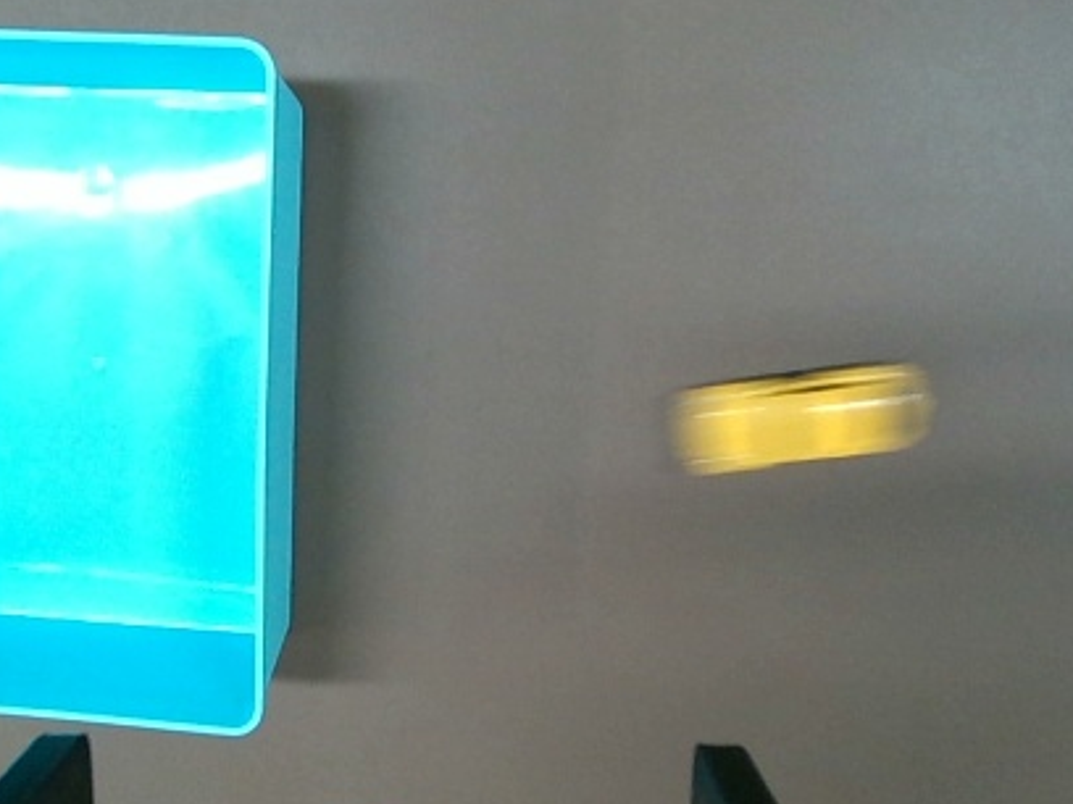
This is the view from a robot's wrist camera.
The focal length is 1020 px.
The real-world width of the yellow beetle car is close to 4.6 cm.
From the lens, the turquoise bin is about 55.6 cm away.
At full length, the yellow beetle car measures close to 13.8 cm.
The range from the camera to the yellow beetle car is 53.5 cm.
